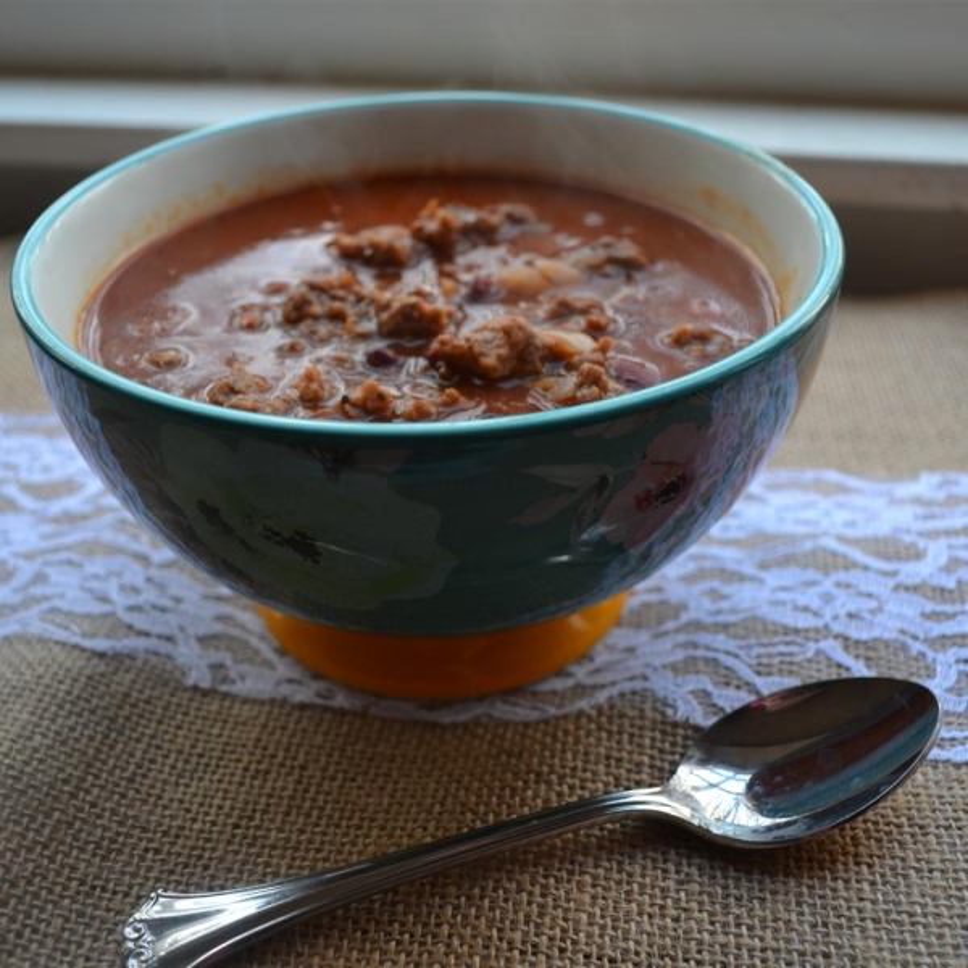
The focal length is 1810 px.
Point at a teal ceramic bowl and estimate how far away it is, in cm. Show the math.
Position in the image: (433, 481)
Endpoints: (52, 397), (813, 365)
Apparent span = sqrt((813 - 52)**2 + (397 - 365)**2) = 762 px
True span ~ 13.2 cm
Distance from the camera = focal length * true span / apparent span = 1810 * 13.2 / 762 = 31.4 cm
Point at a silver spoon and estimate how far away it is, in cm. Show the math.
Position in the image: (704, 796)
Endpoints: (123, 951), (936, 718)
Apparent span = sqrt((936 - 123)**2 + (951 - 718)**2) = 846 px
True span ~ 15.2 cm
Distance from the camera = focal length * true span / apparent span = 1810 * 15.2 / 846 = 32.5 cm
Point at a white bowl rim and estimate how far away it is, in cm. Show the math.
Position in the image: (444, 428)
Endpoints: (18, 299), (838, 279)
Apparent span = sqrt((838 - 18)**2 + (299 - 279)**2) = 820 px
True span ~ 13.9 cm
Distance from the camera = focal length * true span / apparent span = 1810 * 13.9 / 820 = 30.7 cm
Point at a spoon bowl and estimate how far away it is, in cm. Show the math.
Position in the image: (802, 760)
Endpoints: (673, 818), (938, 709)
Apparent span = sqrt((938 - 673)**2 + (818 - 709)**2) = 287 px
True span ~ 5.3 cm
Distance from the camera = focal length * true span / apparent span = 1810 * 5.3 / 287 = 33.4 cm
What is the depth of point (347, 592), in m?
0.316
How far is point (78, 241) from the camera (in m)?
0.366
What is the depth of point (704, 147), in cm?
39.2
